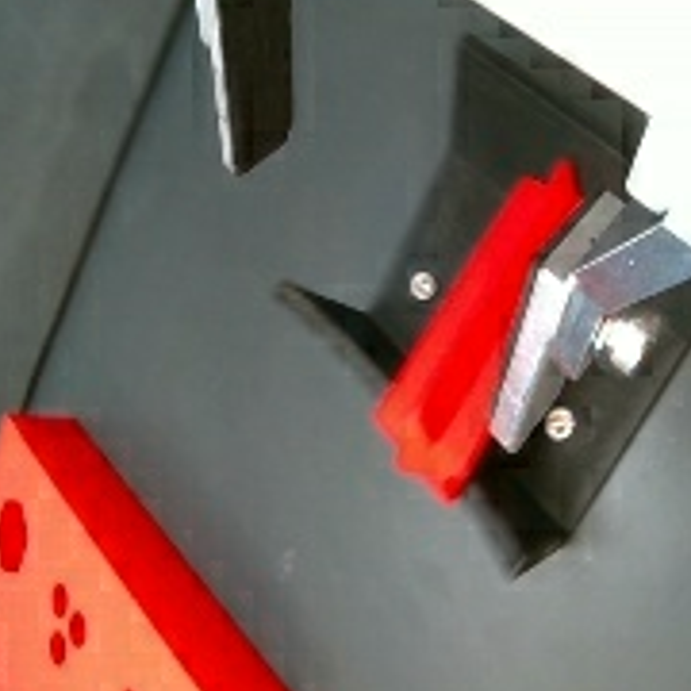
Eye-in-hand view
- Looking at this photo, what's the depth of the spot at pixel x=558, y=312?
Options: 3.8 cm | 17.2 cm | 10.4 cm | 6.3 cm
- 10.4 cm
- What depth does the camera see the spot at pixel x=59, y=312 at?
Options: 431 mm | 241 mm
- 431 mm
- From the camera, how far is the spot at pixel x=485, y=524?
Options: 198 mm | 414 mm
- 198 mm
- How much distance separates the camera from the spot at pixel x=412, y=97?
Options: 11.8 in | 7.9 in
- 11.8 in
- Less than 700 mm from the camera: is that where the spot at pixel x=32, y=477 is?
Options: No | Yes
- Yes
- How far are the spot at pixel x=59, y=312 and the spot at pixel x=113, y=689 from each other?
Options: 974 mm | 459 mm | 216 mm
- 216 mm
